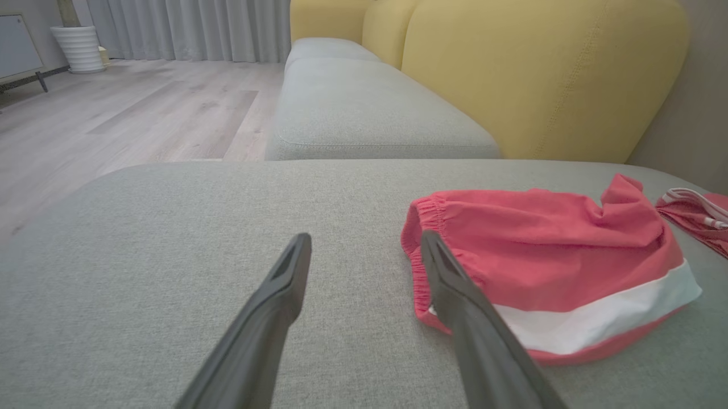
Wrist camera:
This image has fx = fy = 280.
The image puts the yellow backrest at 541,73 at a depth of 60.2 centimetres.
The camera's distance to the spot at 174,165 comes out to 40.2 centimetres.
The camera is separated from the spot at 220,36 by 306.1 centimetres.
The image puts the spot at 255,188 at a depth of 34.4 centimetres.
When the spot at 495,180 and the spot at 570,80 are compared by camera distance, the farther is the spot at 570,80.
